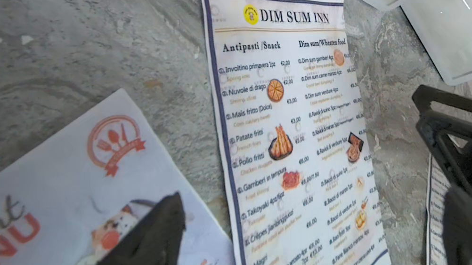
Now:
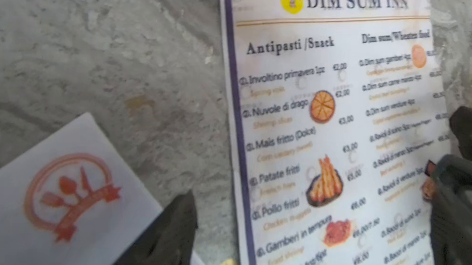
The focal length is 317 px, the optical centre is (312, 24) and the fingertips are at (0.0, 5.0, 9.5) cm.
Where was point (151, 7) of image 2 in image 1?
[158, 18]
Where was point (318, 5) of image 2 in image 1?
[268, 19]
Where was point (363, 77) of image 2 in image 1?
[301, 71]
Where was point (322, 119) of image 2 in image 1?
[275, 99]
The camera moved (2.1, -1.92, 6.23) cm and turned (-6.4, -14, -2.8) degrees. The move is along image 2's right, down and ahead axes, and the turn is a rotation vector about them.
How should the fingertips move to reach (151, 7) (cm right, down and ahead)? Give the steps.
Same point in image 1: (158, 18)
Lens distortion: small
With the camera's turn undone = (158, 18) rotated by (6.4, 14, 2.8) degrees = (245, -21)
Parallax in x = 245 − 151 = 94 px
Pixels from centre = 245 − 312 = -67 px
Depth = (focal length × move right − pixels from centre × move ahead) / parallax = (317 × 2.1 − (-67) × 6.23) / 94 = (665.7 − (-417.41)) / 94 = 1083.11 / 94 = 11.5 cm
Right of the camera = (x − centre x) × depth / focal length = (151 − 312) × 11.5 / 317 = -5.8 cm
Down from the camera = (y − centre y) × depth / focal length = (7 − 24) × 11.5 / 317 = -0.6 cm
Offset = (right, down, depth) − fingertips = (-5.8, -0.6, 11.5) − (0.0, 5.0, 9.5) = (-5.8, -5.6, 2.0) cm
Would closing now pinch that exact spot? no
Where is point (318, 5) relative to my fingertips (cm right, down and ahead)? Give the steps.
Same point in image 1: (268, 19)
Lens distortion: small
With the camera's turn undone = (268, 19) rotated by (6.4, 14, 2.8) degrees = (347, -17)
Parallax in x = 347 − 318 = 29 px
Pixels from centre = 347 − 312 = 35 px
Depth = (focal length × move right − pixels from centre × move ahead) / parallax = (317 × 2.1 − 35 × 6.23) / 29 = (665.7 − 218.05) / 29 = 447.65 / 29 = 15.4 cm
Right of the camera = (x − centre x) × depth / focal length = (318 − 312) × 15.4 / 317 = 0.3 cm
Down from the camera = (y − centre y) × depth / focal length = (5 − 24) × 15.4 / 317 = -0.9 cm
Offset = (right, down, depth) − fingertips = (0.3, -0.9, 15.4) − (0.0, 5.0, 9.5) = (0.3, -5.9, 5.9) cm
Would closing now pinch that exact spot? no
